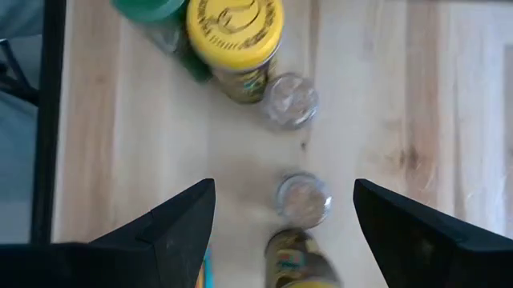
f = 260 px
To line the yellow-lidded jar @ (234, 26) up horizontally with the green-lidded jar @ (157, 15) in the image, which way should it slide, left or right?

Left.

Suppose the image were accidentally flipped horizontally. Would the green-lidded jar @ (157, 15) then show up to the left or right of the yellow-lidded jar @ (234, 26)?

Right.

